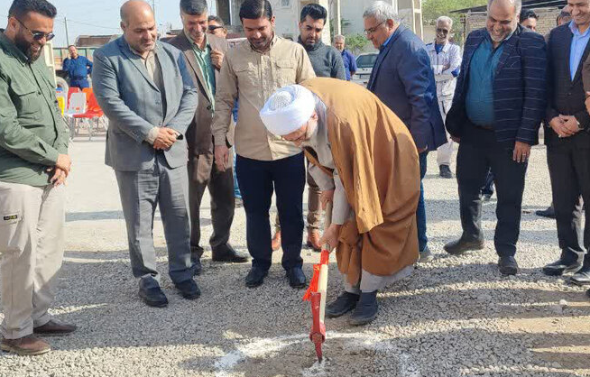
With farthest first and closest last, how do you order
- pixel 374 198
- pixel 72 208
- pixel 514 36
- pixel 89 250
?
pixel 72 208 → pixel 89 250 → pixel 514 36 → pixel 374 198

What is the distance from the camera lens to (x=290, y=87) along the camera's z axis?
12.4 ft

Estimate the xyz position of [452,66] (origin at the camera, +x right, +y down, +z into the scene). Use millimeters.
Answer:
(2267, -1761, 9221)

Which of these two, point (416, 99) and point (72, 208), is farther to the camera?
point (72, 208)

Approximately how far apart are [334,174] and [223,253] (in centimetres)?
190

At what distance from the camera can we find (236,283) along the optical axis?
5166 millimetres

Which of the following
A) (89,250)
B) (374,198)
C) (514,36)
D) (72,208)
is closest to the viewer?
(374,198)

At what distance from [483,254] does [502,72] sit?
162 cm

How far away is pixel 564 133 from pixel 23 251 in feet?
12.0

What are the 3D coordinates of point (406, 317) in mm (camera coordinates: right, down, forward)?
(752, 873, 4323)

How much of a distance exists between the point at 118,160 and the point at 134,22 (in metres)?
0.96

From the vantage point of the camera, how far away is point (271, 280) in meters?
5.19

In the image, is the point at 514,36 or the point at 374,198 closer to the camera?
the point at 374,198

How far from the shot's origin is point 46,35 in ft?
12.6

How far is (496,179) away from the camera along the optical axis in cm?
495

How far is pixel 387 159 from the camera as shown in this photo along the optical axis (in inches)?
164

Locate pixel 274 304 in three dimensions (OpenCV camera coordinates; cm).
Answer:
(-15, 86, 472)

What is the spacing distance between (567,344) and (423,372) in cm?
93

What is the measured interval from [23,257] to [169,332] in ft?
3.43

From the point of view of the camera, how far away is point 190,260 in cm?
511

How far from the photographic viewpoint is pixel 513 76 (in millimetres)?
4650

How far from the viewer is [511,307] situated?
4.37 meters
